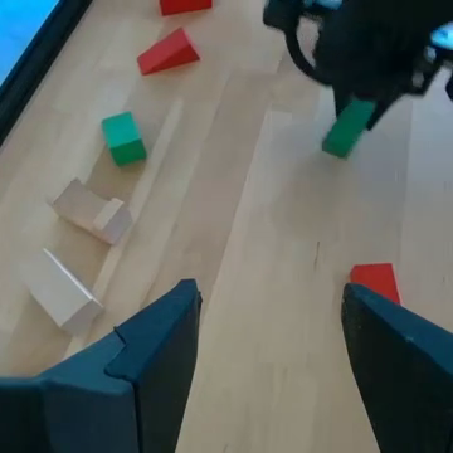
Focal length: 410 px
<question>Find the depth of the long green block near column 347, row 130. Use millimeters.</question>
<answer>roughly 352 millimeters</answer>
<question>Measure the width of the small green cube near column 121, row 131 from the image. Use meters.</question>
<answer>roughly 0.031 meters</answer>
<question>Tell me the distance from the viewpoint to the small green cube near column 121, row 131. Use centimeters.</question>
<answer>roughly 38.2 centimeters</answer>
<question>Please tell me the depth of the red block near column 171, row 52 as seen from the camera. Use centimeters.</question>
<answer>roughly 43.5 centimeters</answer>
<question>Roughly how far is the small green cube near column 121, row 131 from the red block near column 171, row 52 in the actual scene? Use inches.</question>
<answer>roughly 4.7 inches</answer>
